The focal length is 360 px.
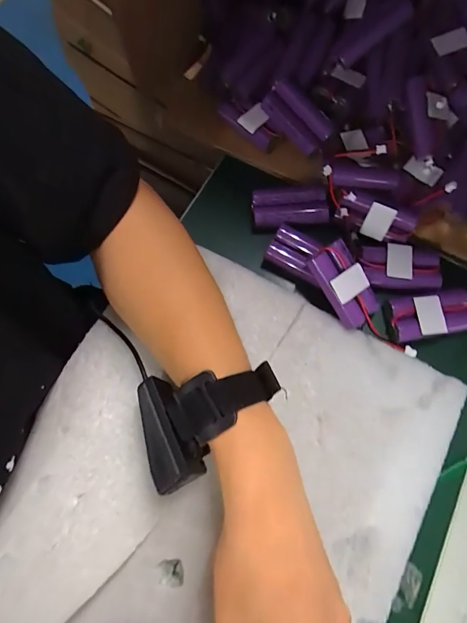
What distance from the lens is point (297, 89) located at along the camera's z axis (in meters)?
0.303

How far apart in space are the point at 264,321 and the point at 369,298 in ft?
0.285

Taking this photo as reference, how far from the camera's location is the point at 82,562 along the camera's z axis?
0.825 ft

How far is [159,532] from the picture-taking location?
26.6cm

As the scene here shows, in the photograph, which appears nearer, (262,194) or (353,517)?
(353,517)

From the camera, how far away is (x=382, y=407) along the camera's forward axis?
10.76 inches

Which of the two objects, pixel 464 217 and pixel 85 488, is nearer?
pixel 85 488

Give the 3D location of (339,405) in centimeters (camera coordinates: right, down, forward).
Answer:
(8.1, 7.0, 27.6)

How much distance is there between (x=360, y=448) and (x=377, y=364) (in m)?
0.063

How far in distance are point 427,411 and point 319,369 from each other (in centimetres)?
8.6

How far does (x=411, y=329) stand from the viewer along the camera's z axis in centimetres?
28.3

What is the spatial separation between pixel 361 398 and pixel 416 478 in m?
0.065

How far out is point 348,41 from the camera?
0.998 feet

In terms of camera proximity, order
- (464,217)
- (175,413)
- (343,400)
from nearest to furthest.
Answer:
(175,413), (343,400), (464,217)

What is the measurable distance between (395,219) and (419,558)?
25.1cm

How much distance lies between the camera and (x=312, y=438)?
0.275m

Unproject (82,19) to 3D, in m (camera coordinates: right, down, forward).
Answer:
(-0.248, -0.483, 0.587)

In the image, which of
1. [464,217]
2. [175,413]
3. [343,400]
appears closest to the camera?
[175,413]

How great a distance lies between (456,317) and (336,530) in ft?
0.599

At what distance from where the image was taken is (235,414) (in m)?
0.214

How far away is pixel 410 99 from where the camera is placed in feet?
0.945

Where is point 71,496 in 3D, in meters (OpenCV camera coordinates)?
(-0.108, 0.123, 0.265)

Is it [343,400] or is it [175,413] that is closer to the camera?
[175,413]
